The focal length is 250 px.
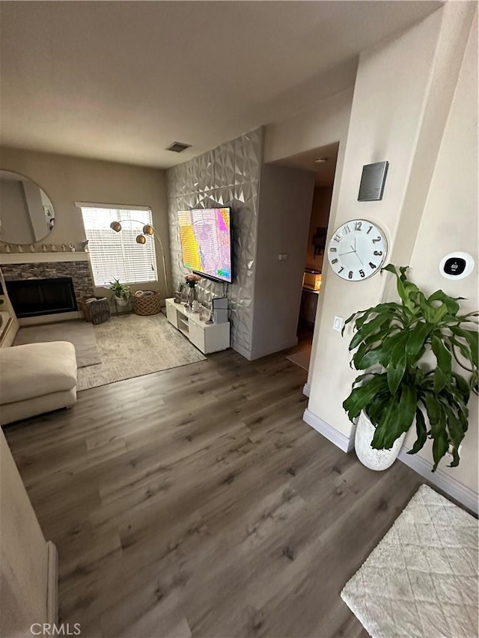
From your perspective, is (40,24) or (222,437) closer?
(40,24)

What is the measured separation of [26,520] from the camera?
3.60 feet

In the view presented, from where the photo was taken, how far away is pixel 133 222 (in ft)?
15.7

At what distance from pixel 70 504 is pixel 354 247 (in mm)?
2452

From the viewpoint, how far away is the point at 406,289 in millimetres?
1495

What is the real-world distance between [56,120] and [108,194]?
74.2 inches

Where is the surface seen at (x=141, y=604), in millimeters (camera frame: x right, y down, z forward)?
(-456, 1335, 1181)

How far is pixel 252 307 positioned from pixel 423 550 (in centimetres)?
235

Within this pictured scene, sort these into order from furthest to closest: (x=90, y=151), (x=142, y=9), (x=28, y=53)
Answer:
(x=90, y=151) > (x=28, y=53) > (x=142, y=9)

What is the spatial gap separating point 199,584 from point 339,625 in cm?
66

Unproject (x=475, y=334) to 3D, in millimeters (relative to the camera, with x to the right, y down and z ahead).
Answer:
(1195, 80, 1280)

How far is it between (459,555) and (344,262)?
5.86ft

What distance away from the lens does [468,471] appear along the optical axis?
1.62 m

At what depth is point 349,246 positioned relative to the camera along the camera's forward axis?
1.70 m

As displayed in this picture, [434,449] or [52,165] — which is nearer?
[434,449]

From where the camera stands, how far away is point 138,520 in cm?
151

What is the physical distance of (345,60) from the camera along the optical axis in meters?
1.53

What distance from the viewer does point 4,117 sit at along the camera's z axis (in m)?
2.44

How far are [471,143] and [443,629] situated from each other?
7.74 feet

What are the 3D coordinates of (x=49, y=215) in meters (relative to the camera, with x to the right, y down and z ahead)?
(-3.03, -1.65, 4.04)

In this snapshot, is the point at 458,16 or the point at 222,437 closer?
the point at 458,16

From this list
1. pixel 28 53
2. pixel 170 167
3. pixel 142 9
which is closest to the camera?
pixel 142 9

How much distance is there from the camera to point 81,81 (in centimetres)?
181
